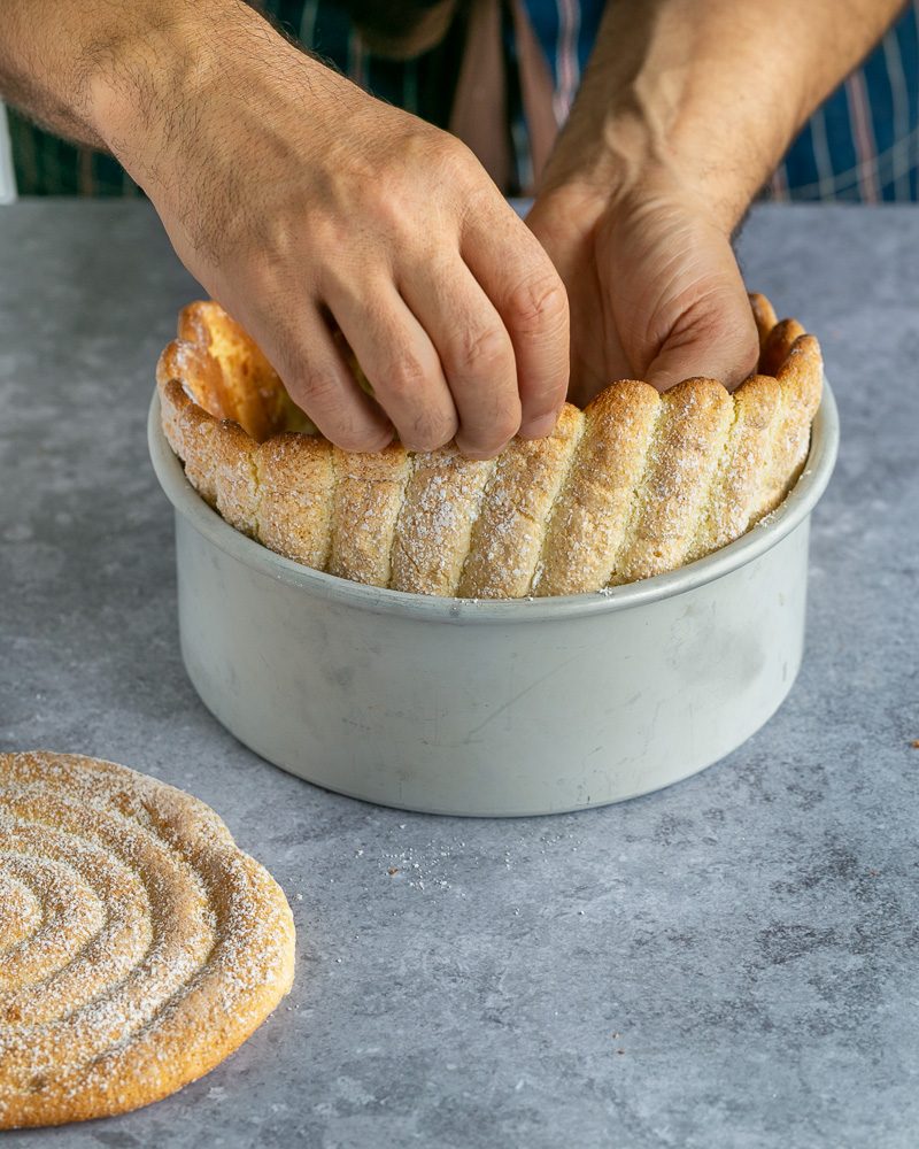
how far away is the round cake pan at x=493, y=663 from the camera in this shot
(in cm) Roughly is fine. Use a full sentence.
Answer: The estimated depth of the round cake pan at x=493, y=663 from the camera is 68 cm.
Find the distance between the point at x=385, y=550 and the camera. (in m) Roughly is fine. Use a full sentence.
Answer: Relative to the camera, the point at x=385, y=550 sits at a depth of 0.69 m.
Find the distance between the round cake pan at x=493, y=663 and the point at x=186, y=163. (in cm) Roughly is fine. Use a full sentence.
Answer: The estimated distance from the point at x=186, y=163 to the round cake pan at x=493, y=663 is 18 cm.
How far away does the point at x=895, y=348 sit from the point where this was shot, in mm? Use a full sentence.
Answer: The camera sees the point at x=895, y=348 at a depth of 986 mm.
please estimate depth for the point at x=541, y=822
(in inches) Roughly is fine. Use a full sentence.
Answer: The point at x=541, y=822 is at a depth of 28 in.
